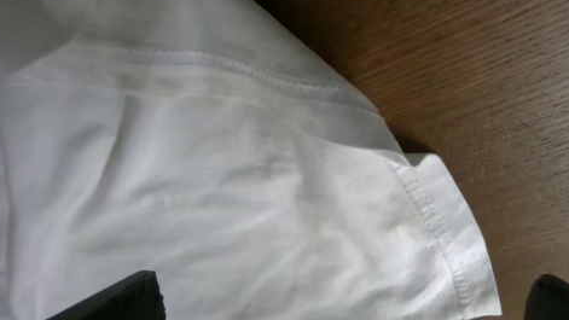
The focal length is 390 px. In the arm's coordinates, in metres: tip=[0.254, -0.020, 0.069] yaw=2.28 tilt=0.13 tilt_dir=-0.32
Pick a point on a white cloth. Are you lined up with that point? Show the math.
White cloth: at (180, 155)
Where the gripper would land: (366, 147)
Offset right in the picture ≈ -0.086 m
Offset up in the picture ≈ -0.013 m
Picture right, in the arm's axes = (cos(yaw), sin(yaw)) = (cos(2.28), sin(2.28)) = (-0.651, 0.759)
Picture up, in the arm's axes = (-sin(yaw), cos(yaw)) = (-0.759, -0.651)
Move = offset right × picture right + offset up × picture up = -0.086 × (-0.651, 0.759) + (-0.013) × (-0.759, -0.651) = (0.066, -0.057) m
Goal = tip + move = (0.254, -0.020) + (0.066, -0.057) = (0.320, -0.077) m
Distance to move = √(0.066² + (-0.057)²) = 0.087 m
Lined up (within 0.02 m)? 0.087 ≥ 0.02, so no
